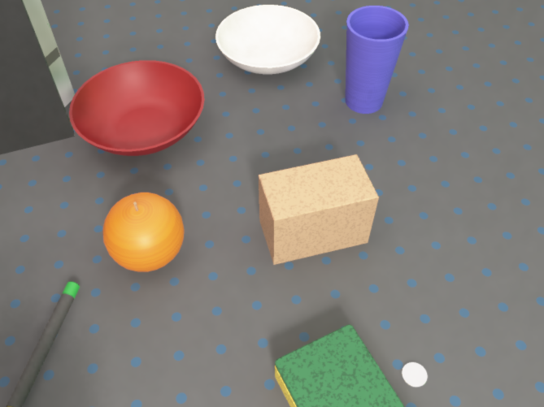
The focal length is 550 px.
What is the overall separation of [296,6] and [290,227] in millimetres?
436

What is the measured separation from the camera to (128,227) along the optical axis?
47.8 cm

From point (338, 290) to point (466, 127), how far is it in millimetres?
271

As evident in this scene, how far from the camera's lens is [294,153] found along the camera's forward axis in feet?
2.031

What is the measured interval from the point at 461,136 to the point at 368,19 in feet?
0.561

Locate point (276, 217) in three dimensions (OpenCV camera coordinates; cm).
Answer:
(0.4, 1.2, 47.3)

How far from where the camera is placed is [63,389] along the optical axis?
45.7 centimetres

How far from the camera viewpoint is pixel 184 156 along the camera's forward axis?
61.7 centimetres

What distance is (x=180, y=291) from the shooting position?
1.682 ft

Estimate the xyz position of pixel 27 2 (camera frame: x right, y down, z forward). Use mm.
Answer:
(-251, -207, 555)

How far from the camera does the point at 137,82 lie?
66.3 cm

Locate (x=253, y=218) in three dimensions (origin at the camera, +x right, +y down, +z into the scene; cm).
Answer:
(-1.9, 1.6, 56.4)

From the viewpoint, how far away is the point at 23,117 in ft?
1.477

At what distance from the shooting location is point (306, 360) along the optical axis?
1.445ft

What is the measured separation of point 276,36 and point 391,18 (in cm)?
18.9

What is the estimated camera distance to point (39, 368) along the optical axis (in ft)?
1.510
